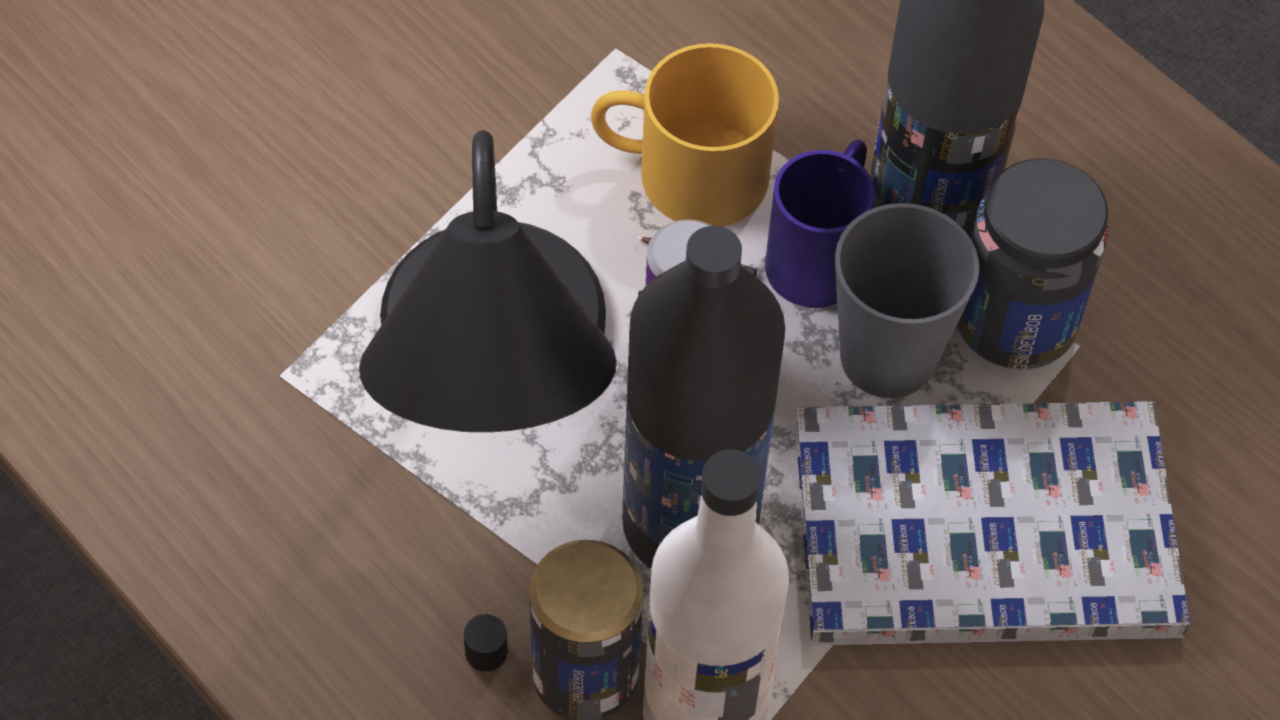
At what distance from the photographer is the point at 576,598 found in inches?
57.27

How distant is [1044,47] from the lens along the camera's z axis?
1.83m

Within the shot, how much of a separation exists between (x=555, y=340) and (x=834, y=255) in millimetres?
296

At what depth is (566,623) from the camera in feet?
4.75

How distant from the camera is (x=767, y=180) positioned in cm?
173.9

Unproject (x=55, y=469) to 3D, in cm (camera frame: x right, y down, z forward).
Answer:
(-37.7, 7.1, 162.9)

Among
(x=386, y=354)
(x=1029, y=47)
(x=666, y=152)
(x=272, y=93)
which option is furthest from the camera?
(x=272, y=93)

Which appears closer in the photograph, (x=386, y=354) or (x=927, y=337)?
(x=386, y=354)

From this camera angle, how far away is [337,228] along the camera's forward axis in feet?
5.68

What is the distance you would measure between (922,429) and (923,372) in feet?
0.13

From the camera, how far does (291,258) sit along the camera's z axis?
1.72 metres

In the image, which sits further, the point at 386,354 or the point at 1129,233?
the point at 1129,233

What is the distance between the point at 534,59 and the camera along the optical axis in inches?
71.36

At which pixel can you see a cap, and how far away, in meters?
[485,642], 1.543 meters

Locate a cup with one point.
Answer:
(903, 283)

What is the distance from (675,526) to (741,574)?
19.2 cm

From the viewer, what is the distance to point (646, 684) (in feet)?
4.92

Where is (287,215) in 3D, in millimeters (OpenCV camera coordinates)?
(-243, -99, 1737)

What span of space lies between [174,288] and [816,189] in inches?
17.25
